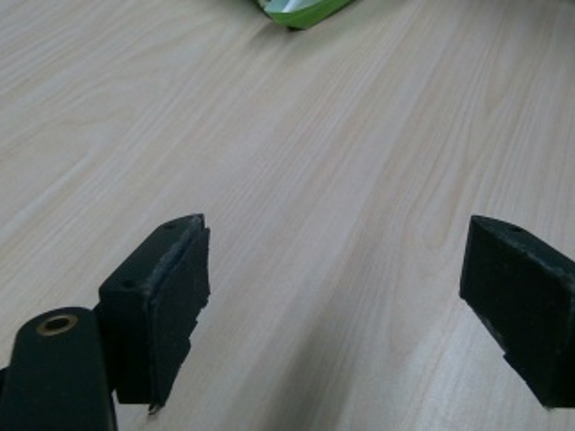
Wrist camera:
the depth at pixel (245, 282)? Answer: 155 mm
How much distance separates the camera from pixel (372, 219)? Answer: 174 mm
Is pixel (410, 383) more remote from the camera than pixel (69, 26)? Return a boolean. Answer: false
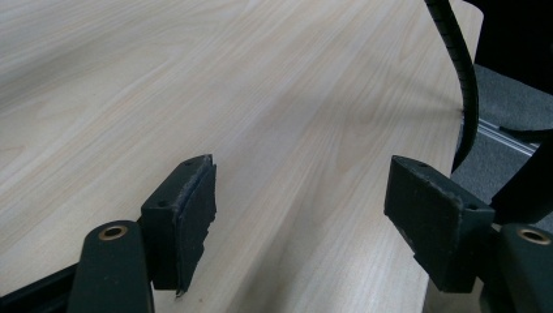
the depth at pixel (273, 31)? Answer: 268 mm
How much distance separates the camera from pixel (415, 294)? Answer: 149 mm
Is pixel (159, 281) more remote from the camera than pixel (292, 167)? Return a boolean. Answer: false
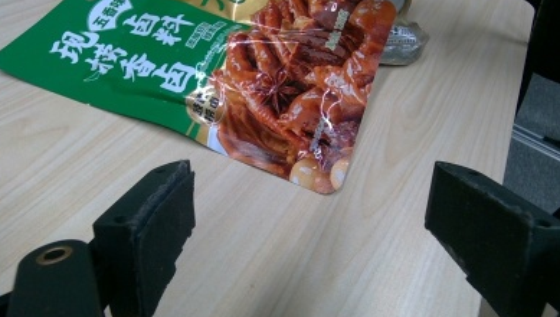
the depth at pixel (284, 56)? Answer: 207 mm
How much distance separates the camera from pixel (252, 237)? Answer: 158 mm
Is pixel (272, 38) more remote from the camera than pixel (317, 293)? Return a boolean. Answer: true
